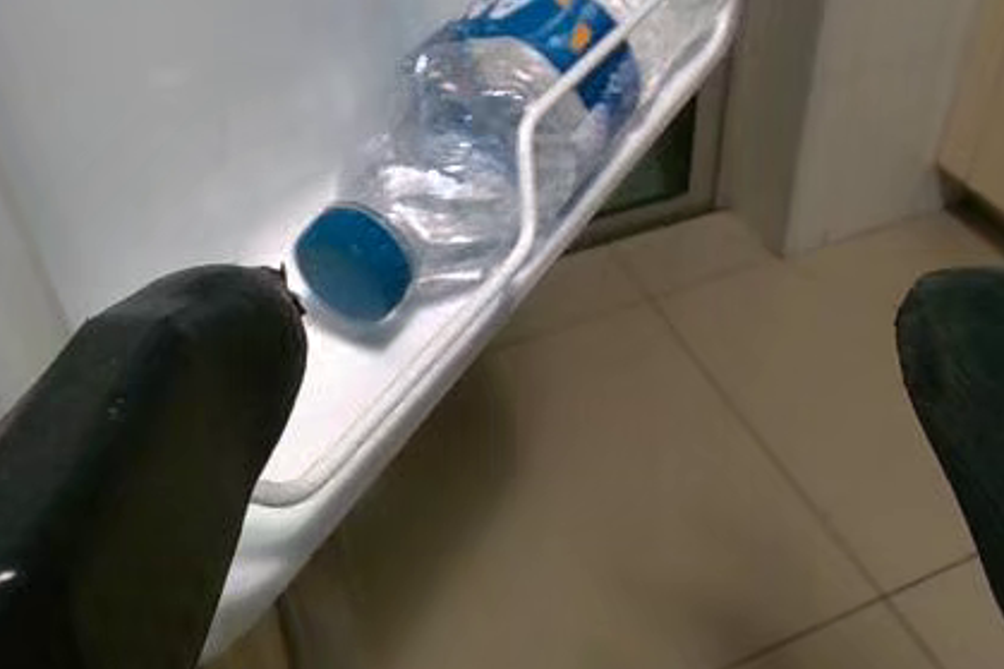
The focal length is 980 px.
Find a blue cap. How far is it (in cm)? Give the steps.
Position in the image: (353, 260)
Opposite edges: (313, 221), (396, 304)
Size in the image = sqrt((396 - 313)^2 + (304 - 221)^2) = 117 px
Physical size ≈ 3.0 cm
Distance = focal length * physical size / size in the image = 980 * 3.0 / 117 = 25.1 cm
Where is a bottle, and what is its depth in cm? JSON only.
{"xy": [422, 221], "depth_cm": 26.2}
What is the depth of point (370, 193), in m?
0.270
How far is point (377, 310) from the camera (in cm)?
24.6
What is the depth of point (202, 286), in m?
0.087
